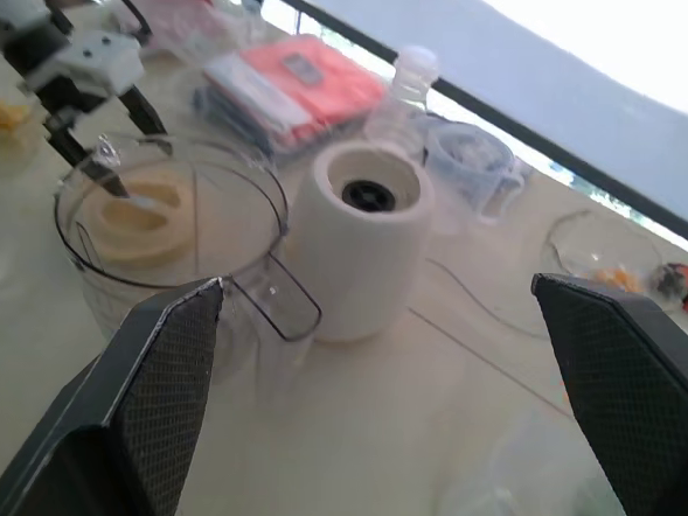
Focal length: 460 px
<question>Tell me if pixel 581,387 is nearer to the camera than 6 cm. Yes or no?</question>
<answer>No</answer>
<question>Camera-to-pixel 185,396 range?</question>
<answer>Roughly 7.7 cm</answer>
<question>At what distance from the camera does pixel 444,164 appear?</question>
<answer>Roughly 58.7 cm</answer>
<question>From where the camera sits, does pixel 561,252 lie nearer than pixel 555,124? Yes or no?</question>
<answer>Yes</answer>
<question>I'd like to know which is nearer the camera: pixel 375,238 or pixel 544,311.</question>
<answer>Pixel 544,311</answer>
